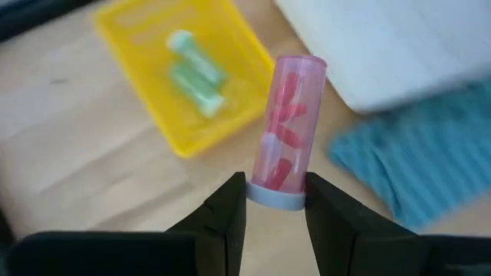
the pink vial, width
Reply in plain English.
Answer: The pink vial is roughly 2.1 centimeters across.
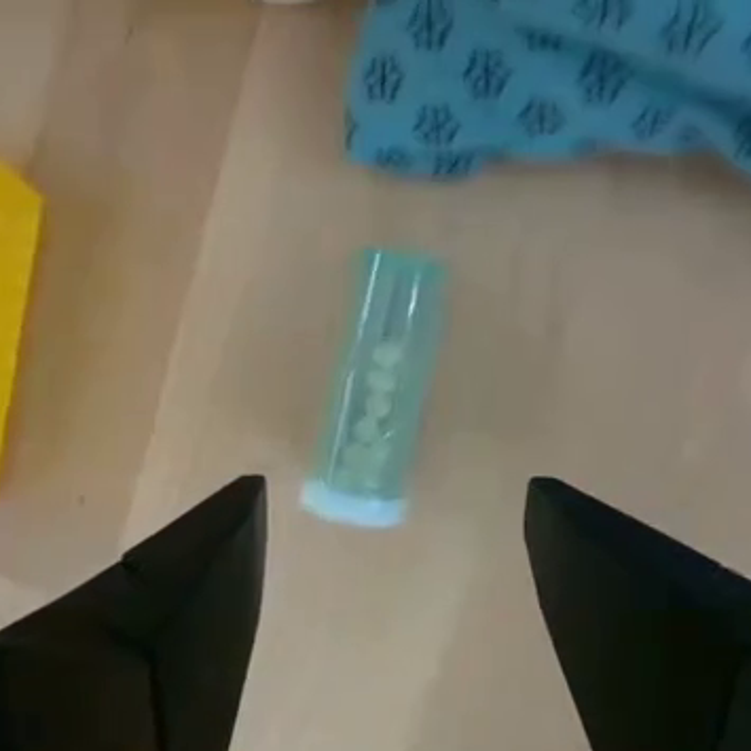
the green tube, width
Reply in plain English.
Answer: The green tube is roughly 2.2 centimeters across.
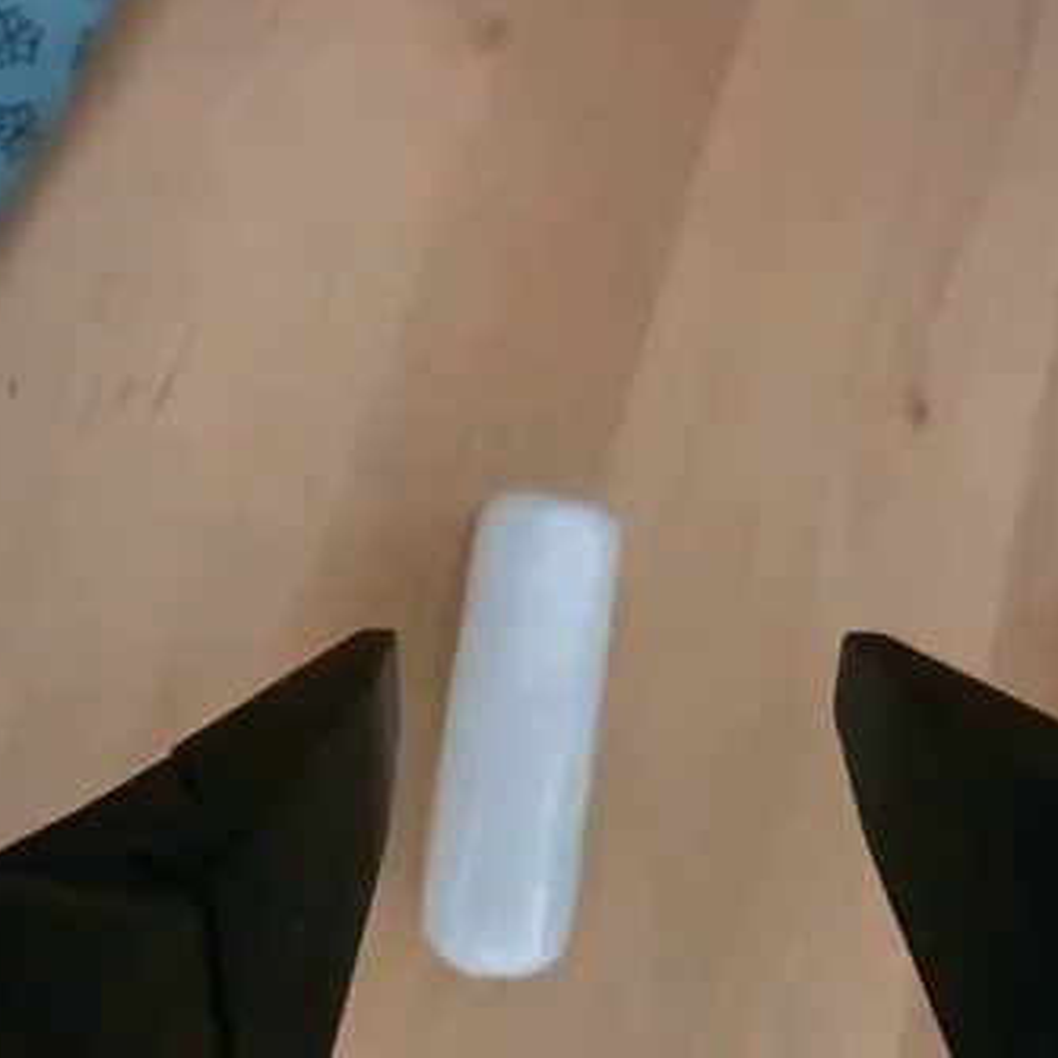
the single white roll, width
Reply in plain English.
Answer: The single white roll is roughly 2.8 centimeters across.
